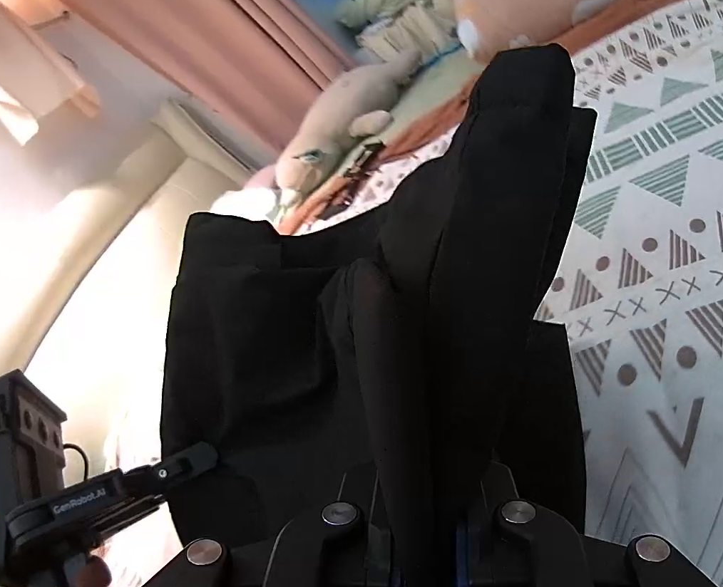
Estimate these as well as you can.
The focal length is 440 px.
Input: In this picture, how far from the camera is point [135, 63], in centimeters? Digits only.
Output: 161
Input: Work out how far point [163, 65] is from the camera's viewpoint. In centimeters, please. Digits only.
Output: 156
Input: What's the distance from my viewpoint to point [97, 201], in centimeters? Digits only.
Output: 137
